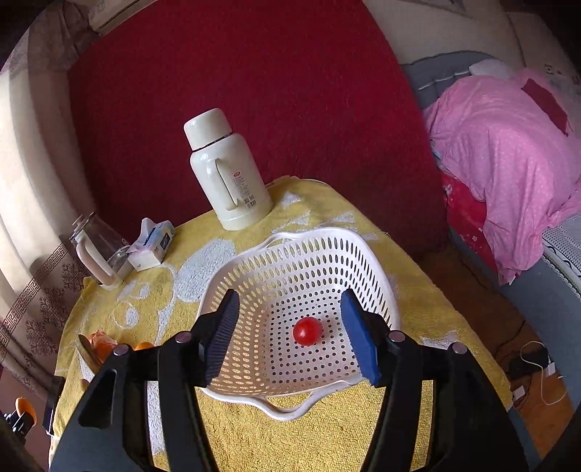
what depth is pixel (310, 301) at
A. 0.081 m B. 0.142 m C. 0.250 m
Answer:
C
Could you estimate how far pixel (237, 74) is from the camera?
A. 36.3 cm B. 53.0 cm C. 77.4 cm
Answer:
C
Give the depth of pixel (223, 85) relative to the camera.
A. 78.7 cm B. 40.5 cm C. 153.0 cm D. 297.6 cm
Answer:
A
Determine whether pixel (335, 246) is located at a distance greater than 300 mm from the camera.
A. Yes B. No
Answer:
B
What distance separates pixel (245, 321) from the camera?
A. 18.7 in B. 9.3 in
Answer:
B
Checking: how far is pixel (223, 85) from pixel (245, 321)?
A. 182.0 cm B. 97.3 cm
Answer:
B
